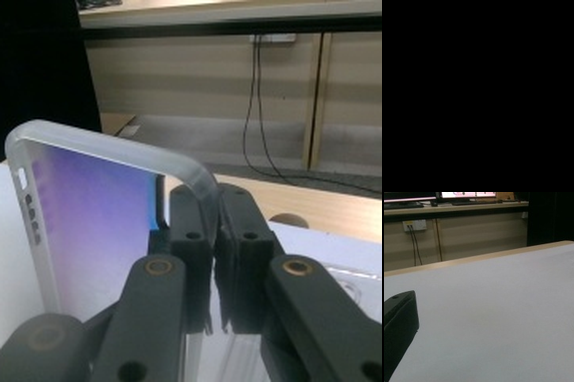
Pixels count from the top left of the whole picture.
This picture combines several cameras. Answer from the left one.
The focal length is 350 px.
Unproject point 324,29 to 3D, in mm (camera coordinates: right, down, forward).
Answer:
(348, -424, 918)

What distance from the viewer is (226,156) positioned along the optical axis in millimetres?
1832

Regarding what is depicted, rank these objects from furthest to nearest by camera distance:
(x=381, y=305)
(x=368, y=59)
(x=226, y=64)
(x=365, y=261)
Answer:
(x=226, y=64), (x=368, y=59), (x=365, y=261), (x=381, y=305)

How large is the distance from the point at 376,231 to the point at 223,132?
1.65m

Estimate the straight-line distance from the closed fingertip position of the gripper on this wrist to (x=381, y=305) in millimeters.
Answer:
188

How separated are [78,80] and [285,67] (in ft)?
2.66

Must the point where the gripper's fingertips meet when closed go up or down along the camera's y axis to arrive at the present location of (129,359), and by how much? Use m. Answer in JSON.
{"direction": "down", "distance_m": 0.018}

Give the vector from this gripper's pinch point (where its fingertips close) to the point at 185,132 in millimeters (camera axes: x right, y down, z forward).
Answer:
(-39, -357, 1977)

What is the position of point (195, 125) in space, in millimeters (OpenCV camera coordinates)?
(23, -407, 2139)

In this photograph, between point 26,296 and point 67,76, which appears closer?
point 26,296

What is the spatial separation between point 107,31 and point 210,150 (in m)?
0.91

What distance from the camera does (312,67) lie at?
1338 millimetres

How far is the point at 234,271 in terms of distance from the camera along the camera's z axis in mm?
80

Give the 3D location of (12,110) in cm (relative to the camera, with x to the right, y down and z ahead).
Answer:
(-63.4, -28.5, 119.4)

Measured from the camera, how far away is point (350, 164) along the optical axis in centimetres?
163.9

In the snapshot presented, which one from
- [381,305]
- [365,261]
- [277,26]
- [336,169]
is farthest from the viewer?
[336,169]

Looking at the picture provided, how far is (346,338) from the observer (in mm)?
53

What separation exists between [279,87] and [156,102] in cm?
57.6

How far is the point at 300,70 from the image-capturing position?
1359 millimetres

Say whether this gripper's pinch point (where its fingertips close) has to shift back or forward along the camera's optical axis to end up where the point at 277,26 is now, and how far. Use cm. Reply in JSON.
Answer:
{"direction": "forward", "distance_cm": 83.7}

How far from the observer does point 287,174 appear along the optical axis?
1.66 meters

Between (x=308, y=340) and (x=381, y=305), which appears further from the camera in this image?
(x=381, y=305)

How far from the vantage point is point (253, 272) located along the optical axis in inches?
3.12

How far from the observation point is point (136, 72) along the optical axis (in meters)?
1.60

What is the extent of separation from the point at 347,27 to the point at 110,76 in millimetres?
1114

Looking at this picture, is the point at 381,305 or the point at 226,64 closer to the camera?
the point at 381,305

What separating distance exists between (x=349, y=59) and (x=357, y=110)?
20.7cm
